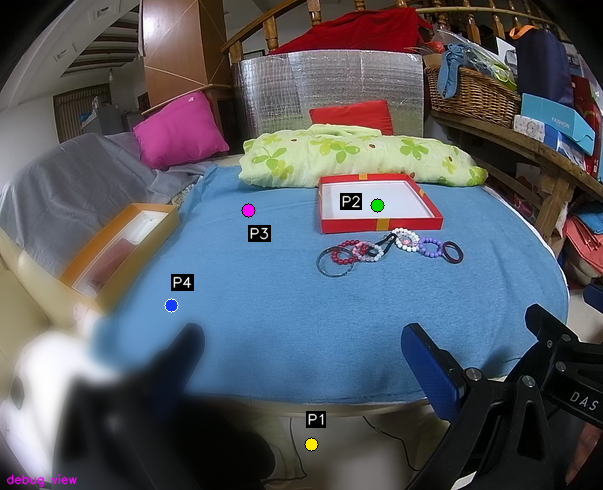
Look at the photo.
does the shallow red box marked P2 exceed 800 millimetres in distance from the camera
No

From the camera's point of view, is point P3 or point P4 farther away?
Looking at point P4 and point P3, the one further back is point P3.

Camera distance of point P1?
Point P1 sits 467 millimetres from the camera.

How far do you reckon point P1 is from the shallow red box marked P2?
Measured in 3D, the distance from point P1 to the shallow red box marked P2 is 641 millimetres.

